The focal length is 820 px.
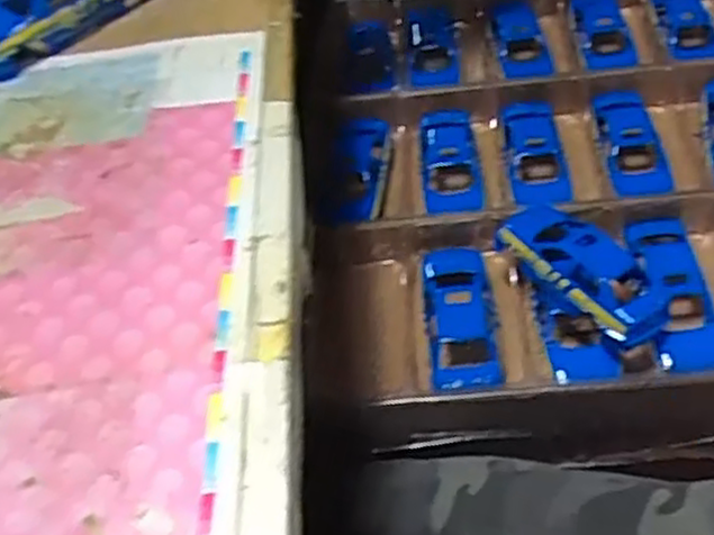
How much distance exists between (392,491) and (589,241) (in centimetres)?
20.6

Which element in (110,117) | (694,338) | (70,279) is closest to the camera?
(70,279)

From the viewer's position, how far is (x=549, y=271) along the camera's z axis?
0.54m

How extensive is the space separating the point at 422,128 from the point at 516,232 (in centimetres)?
16.4

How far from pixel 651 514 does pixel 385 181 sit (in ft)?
1.11

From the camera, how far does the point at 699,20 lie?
28.80 inches

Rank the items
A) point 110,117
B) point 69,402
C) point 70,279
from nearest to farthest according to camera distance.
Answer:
point 69,402
point 70,279
point 110,117

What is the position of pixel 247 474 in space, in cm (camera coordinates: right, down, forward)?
(-3.9, 7.6, 31.3)

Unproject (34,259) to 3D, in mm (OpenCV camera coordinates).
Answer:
(-146, -5, 390)

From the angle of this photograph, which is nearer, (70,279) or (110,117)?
(70,279)

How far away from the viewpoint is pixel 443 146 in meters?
0.68

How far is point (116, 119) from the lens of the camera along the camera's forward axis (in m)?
0.44

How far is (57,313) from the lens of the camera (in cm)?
36.8

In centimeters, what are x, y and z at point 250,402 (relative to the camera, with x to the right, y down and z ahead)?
(-4.1, 5.2, 33.0)

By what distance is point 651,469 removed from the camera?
576 millimetres

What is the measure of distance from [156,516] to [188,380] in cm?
5.4

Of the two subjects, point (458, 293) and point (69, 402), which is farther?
point (458, 293)

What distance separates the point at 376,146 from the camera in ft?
2.35

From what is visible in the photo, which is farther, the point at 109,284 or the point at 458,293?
the point at 458,293

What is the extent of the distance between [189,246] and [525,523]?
0.822 feet

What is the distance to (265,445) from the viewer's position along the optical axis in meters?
0.32

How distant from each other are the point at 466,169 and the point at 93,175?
0.34 meters

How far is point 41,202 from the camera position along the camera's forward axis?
41.1 centimetres
